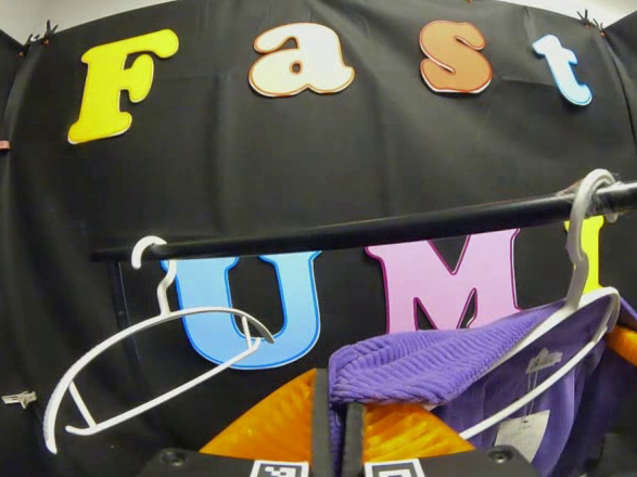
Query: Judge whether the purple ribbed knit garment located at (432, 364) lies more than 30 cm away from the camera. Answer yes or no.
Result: no
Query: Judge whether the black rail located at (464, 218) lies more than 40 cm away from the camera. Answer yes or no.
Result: no
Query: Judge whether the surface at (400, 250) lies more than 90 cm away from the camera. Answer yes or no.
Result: no
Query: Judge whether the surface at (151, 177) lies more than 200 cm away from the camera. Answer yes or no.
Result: no
